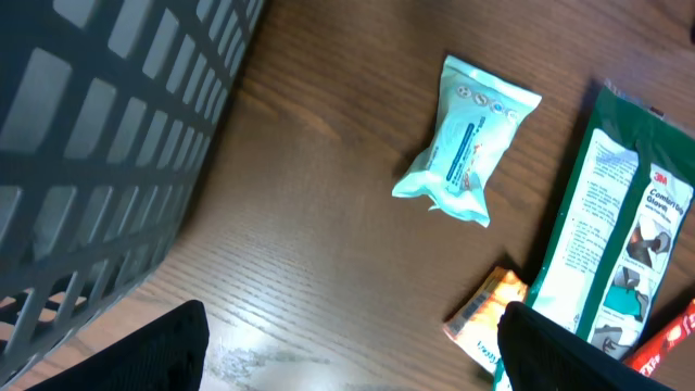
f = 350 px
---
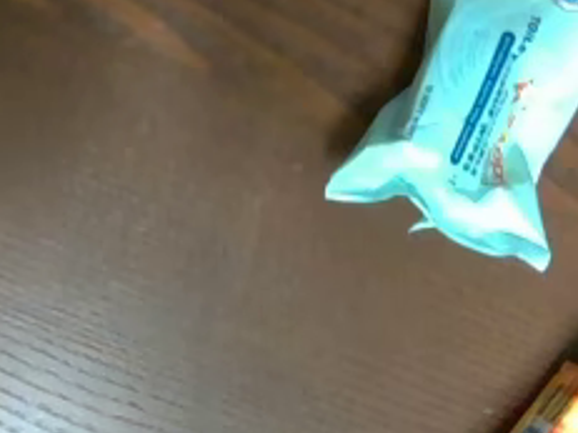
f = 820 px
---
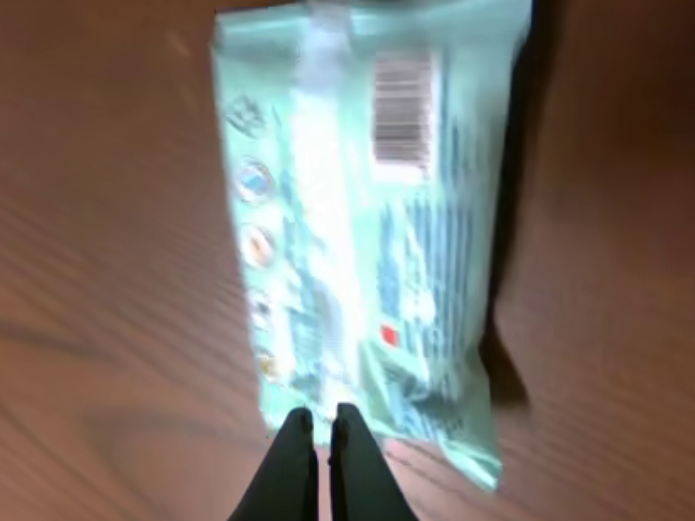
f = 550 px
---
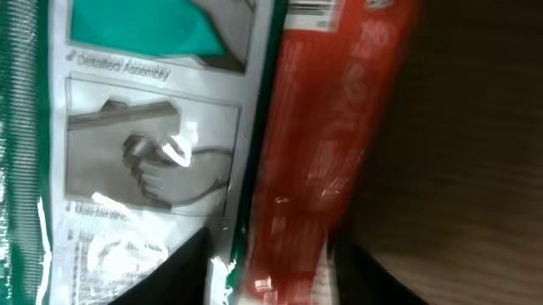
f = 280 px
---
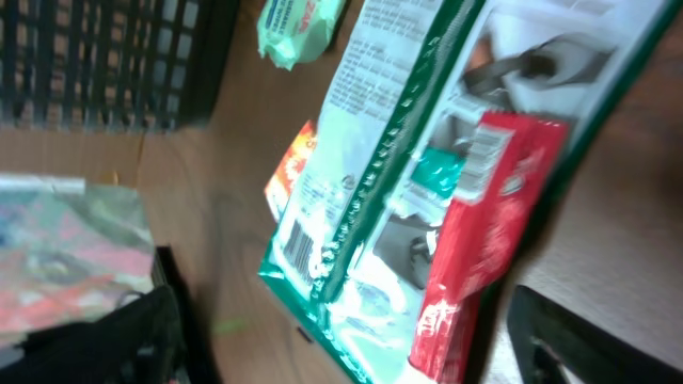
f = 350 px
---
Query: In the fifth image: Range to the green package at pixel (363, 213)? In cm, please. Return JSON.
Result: {"result_cm": 19.4}
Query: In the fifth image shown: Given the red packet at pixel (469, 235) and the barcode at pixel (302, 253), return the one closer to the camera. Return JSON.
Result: {"result": "red packet"}
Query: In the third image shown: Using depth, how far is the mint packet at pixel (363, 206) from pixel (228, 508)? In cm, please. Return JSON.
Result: {"result_cm": 15.1}
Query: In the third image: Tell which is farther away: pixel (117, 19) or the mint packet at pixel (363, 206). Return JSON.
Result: {"result": "pixel (117, 19)"}
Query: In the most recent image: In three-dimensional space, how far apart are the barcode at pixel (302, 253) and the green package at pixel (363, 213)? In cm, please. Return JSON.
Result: {"result_cm": 5.5}
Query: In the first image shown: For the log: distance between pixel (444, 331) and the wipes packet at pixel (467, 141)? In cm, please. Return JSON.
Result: {"result_cm": 16.6}
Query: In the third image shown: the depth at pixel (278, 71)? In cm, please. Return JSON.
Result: {"result_cm": 14.2}
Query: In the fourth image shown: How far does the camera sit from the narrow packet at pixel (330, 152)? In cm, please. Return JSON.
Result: {"result_cm": 7.9}
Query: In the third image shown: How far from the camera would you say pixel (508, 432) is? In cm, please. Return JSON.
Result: {"result_cm": 17.1}
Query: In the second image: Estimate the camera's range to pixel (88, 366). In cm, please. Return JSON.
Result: {"result_cm": 29.7}
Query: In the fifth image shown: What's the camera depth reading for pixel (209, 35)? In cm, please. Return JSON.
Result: {"result_cm": 41.3}
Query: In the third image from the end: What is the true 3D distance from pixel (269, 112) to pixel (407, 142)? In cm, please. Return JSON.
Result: {"result_cm": 4.0}
